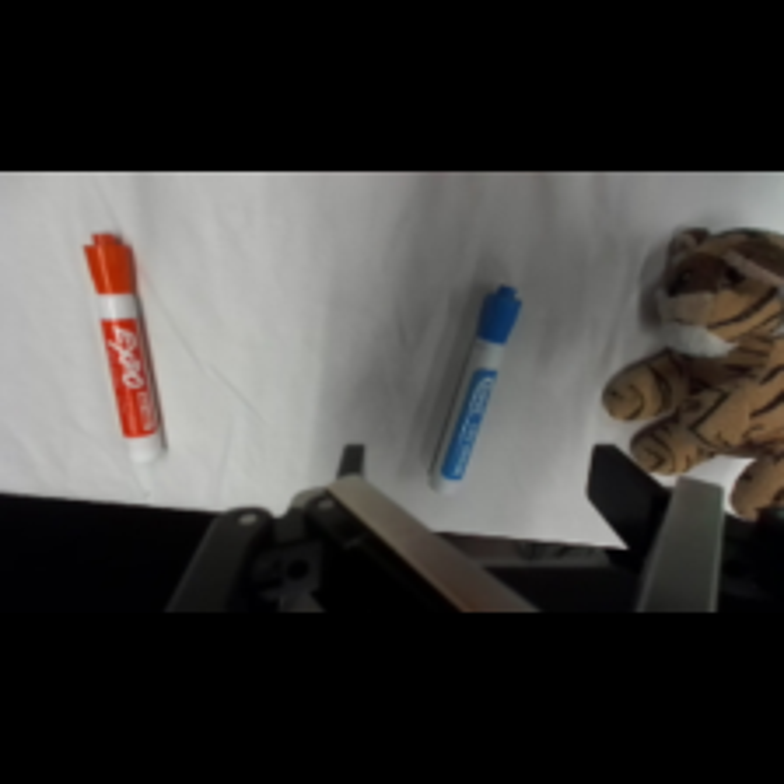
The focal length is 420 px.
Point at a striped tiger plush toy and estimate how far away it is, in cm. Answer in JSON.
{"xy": [708, 358], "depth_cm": 20.4}
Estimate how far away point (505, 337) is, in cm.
22.7
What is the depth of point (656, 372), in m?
0.225
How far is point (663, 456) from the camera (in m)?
0.246
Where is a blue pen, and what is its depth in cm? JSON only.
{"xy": [474, 386], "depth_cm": 23.6}
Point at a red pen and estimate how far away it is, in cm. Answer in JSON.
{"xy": [127, 344], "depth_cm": 22.4}
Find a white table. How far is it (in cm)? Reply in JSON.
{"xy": [299, 229], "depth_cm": 21.9}
